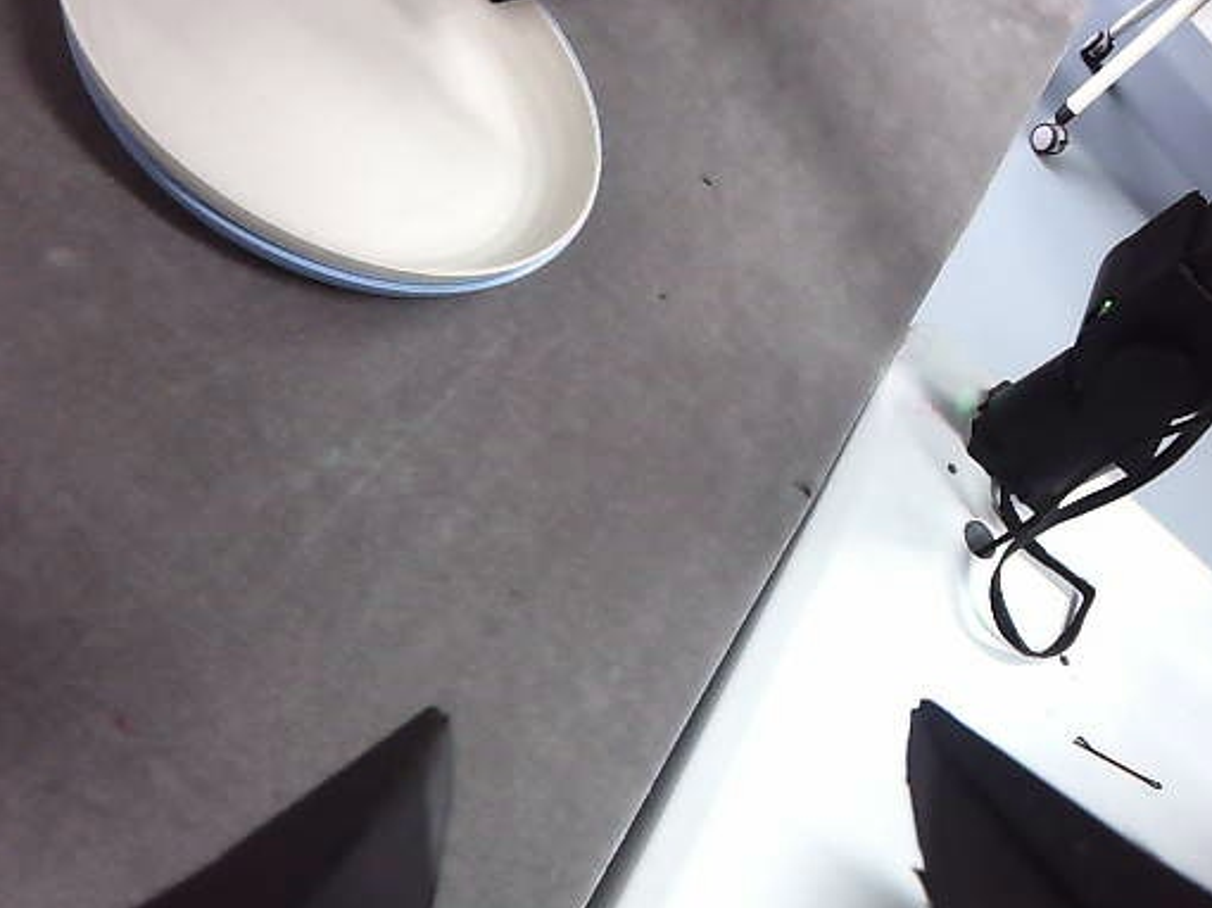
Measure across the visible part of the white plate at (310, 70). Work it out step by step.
True size ≈ 19.6 cm
Edges: (96, 98), (590, 98)
Apparent size = 590 − 96 = 494 px
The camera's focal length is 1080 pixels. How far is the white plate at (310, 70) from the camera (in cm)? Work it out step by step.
Distance from the camera = focal length × true size ÷ apparent size = 1080 × 19.6 ÷ 494 = 42.9 cm
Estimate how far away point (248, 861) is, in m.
0.09
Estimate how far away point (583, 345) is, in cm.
44.1
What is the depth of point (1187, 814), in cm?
52.2
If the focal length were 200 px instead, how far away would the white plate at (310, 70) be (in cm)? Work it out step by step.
Distance from the camera = focal length × true size ÷ apparent size = 200 × 19.6 ÷ 494 = 7.9 cm
